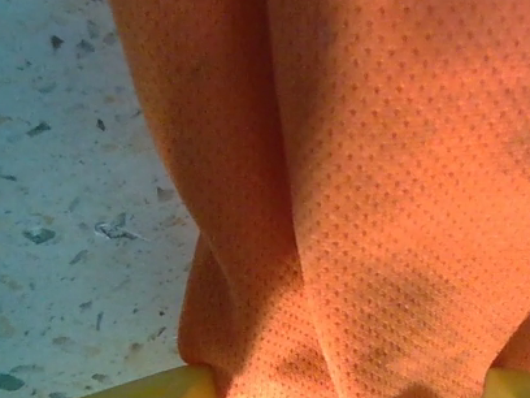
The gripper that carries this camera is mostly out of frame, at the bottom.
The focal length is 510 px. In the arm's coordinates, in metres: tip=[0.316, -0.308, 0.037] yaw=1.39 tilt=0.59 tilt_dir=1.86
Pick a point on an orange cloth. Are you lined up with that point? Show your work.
Orange cloth: pixel (455, 125)
Spot straight below the gripper: (348, 394)
Gap right in the picture ≈ 0.006 m
Gap up in the picture ≈ 0.049 m
Picture right, in the arm's axes = (cos(yaw), sin(yaw)) = (cos(1.39), sin(1.39)) = (0.180, 0.984)
Picture up, in the arm's axes = (-sin(yaw), cos(yaw)) = (-0.984, 0.180)
Move = gap right · picture right + gap up · picture up = 0.006 · (0.180, 0.984) + 0.049 · (-0.984, 0.180) = (-0.047, 0.015) m
New position = tip + move = (0.316, -0.308) + (-0.047, 0.015) = (0.269, -0.293) m
Length of the move = √((-0.047)² + 0.015²) = 0.049 m
Lined up (within 0.02 m)? 0.049 ≥ 0.02, so no
